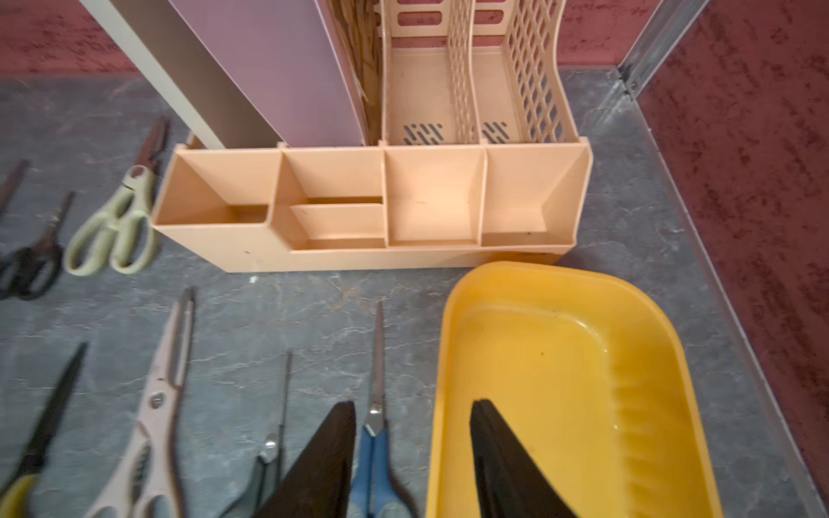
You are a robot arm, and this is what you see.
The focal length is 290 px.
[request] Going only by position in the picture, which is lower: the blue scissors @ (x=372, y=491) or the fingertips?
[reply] The blue scissors @ (x=372, y=491).
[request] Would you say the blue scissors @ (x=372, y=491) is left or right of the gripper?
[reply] Left.
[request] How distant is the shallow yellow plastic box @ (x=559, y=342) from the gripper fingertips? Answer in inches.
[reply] 8.6 in.
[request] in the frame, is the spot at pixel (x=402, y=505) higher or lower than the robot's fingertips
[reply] Lower.
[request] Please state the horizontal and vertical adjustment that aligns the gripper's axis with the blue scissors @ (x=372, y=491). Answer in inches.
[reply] 1.1 in to the left; 6.3 in down.
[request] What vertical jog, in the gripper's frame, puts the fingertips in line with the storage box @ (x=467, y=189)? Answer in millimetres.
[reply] 22 mm up.
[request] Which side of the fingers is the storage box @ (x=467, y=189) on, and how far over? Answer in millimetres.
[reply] 50 mm to the right.
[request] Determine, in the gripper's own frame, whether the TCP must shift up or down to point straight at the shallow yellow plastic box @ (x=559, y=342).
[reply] Down.
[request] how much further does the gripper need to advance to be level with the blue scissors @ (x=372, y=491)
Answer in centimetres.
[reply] 6.0 cm.
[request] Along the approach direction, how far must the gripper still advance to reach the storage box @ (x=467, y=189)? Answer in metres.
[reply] 0.192 m.
